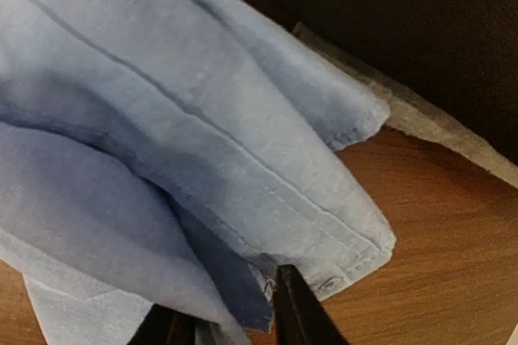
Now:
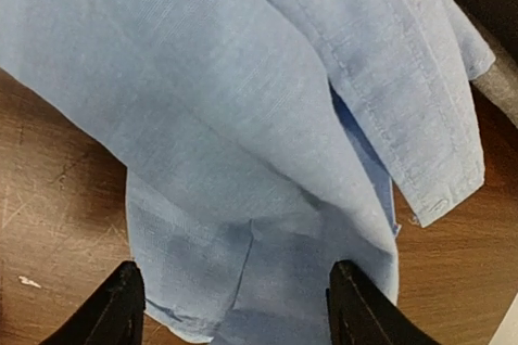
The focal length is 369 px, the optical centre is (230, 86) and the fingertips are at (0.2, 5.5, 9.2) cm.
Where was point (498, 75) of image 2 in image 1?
[420, 118]
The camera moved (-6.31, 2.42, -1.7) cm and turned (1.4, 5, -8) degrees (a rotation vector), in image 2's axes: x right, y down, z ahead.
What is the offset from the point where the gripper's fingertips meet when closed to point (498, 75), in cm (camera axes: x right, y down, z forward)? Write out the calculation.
Match in image 1: (420, 118)
Lens distortion: too large to triangulate
Depth by eye ≈ 12.4 cm
Right of the camera ≈ 11.1 cm
Down from the camera ≈ -0.5 cm
From the fingertips = (right, down, depth) - fingertips = (11.1, -0.5, 12.4) - (0.2, 5.5, 9.2) = (10.9, -6.0, 3.2) cm
Would the fingertips close on that exact spot? no
